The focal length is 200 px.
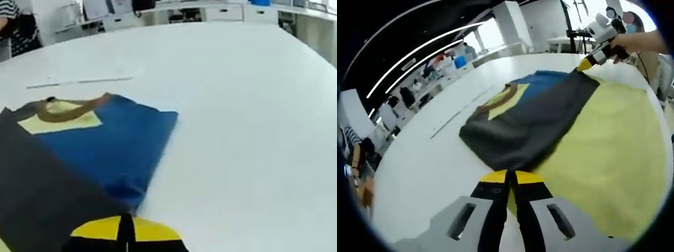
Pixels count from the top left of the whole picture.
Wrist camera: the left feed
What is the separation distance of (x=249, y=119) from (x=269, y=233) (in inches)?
5.47

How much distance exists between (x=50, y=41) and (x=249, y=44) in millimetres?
2762

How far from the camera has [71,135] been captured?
0.727ft

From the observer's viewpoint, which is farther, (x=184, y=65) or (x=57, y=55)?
(x=57, y=55)

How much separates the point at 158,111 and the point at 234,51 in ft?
0.974

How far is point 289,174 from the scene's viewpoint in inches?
6.23

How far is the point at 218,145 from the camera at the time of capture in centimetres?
20.1

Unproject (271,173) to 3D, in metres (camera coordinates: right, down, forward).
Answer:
(0.094, 0.042, 0.164)

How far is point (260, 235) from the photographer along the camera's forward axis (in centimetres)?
12.0

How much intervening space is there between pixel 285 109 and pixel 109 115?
23.2 centimetres

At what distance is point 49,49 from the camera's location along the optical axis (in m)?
0.851

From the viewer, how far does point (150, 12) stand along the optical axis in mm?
2086

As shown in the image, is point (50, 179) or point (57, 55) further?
point (57, 55)

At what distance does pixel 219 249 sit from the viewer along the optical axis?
11.7cm

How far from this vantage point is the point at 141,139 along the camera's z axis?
0.665 ft

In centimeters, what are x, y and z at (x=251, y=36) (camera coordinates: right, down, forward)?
(26.6, -26.0, 54.3)
